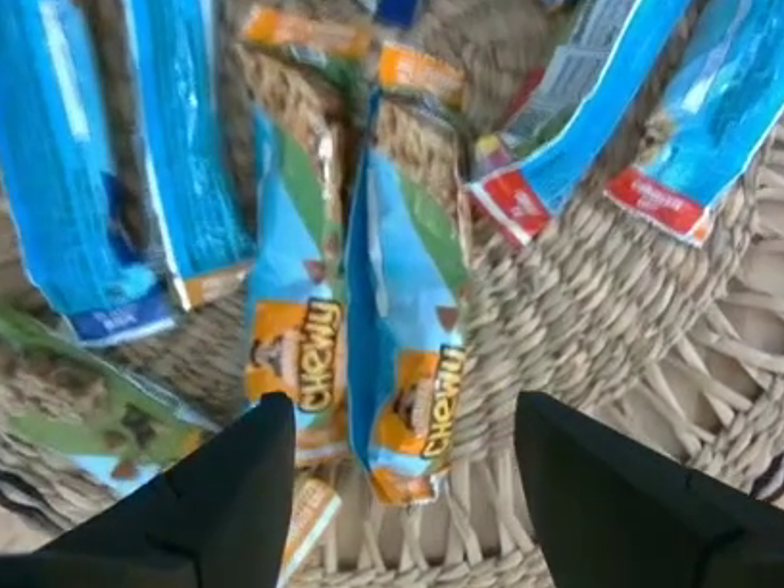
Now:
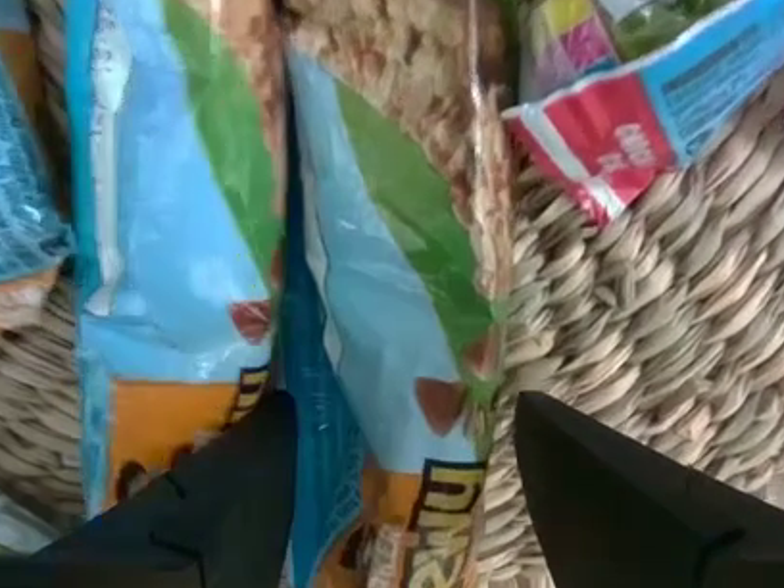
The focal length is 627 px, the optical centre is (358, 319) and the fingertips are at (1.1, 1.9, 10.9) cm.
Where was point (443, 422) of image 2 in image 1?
[449, 326]
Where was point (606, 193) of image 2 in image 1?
[517, 229]
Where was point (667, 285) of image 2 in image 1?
[556, 281]
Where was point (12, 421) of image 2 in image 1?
[192, 363]
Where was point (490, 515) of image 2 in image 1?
[467, 416]
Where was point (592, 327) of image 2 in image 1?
[518, 303]
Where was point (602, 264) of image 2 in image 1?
[521, 269]
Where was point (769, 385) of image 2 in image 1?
[617, 336]
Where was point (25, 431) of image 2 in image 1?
[199, 368]
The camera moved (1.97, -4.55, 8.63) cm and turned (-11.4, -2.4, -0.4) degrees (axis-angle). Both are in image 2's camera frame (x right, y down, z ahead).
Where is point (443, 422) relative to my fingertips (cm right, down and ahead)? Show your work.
In image 1: (449, 326)
Lens distortion: small
Without the rotation = (449, 326) rotated by (11.4, 2.4, 0.4) degrees = (478, 200)
Disparity in y = 200 - 422 = -222 px
Pixels from centre = 200 - 319 = -119 px
Depth = (focal length * move down - pixels from centre * move ahead) / disparity = (627 * (-4.55) - (-119) * 8.63) / (-222) = (-2852.85 - (-1026.97)) / (-222) = -1825.88 / (-222) = 8.2 cm
Right of the camera = (x - centre x) * depth / focal length = (443 - 358) * 8.2 / 627 = 1.1 cm
Down from the camera = (y - centre y) * depth / focal length = (422 - 319) * 8.2 / 627 = 1.3 cm
From the fingertips = (right, down, depth) - fingertips = (1.1, 1.3, 8.2) - (1.1, 1.9, 10.9) = (0.0, -0.6, -2.7) cm
Between the fingers? maybe
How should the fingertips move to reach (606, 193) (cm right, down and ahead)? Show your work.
In image 1: (517, 229)
Lens distortion: small
Without the rotation = (517, 229) rotated by (11.4, 2.4, 0.4) degrees = (555, 95)
Disparity in y = 95 - 193 = -98 px
Pixels from centre = 95 - 319 = -224 px
Depth = (focal length * move down - pixels from centre * move ahead) / disparity = (627 * (-4.55) - (-224) * 8.63) / (-98) = (-2852.85 - (-1933.12)) / (-98) = -919.73 / (-98) = 9.4 cm
Right of the camera = (x - centre x) * depth / focal length = (606 - 358) * 9.4 / 627 = 3.7 cm
Down from the camera = (y - centre y) * depth / focal length = (193 - 319) * 9.4 / 627 = -1.9 cm
From the fingertips = (right, down, depth) - fingertips = (3.7, -1.9, 9.4) - (1.1, 1.9, 10.9) = (2.6, -3.8, -1.5) cm
Between the fingers? no
